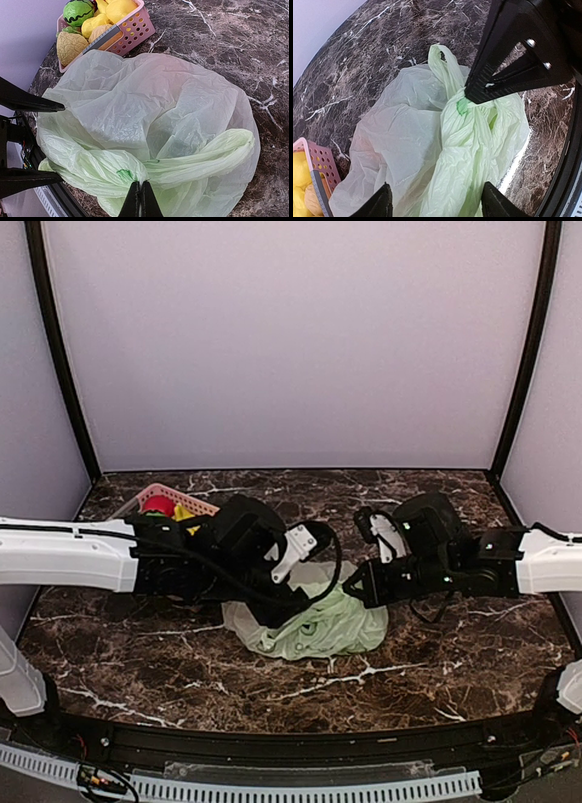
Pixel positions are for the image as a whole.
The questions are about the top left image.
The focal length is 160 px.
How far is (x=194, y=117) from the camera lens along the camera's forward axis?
12.3cm

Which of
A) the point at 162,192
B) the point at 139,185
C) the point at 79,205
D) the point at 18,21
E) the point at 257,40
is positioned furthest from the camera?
the point at 18,21

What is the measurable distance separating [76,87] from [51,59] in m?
0.426

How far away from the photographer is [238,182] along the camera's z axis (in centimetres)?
16.5

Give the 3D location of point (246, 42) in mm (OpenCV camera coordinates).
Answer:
(180, -116, 218)

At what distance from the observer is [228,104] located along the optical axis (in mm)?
127

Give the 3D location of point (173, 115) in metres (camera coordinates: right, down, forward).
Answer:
(0.025, 0.006, 0.133)

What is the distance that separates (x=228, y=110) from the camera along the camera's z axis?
125 mm

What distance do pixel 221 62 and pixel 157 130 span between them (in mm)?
180

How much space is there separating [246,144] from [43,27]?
2.415 ft

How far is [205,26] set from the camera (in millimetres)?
261

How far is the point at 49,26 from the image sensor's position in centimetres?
51.6

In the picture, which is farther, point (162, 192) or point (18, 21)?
point (18, 21)

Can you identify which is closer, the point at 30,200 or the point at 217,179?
the point at 217,179

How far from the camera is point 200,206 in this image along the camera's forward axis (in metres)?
0.169

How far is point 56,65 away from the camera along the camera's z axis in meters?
0.455

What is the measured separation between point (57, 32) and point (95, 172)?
391 mm
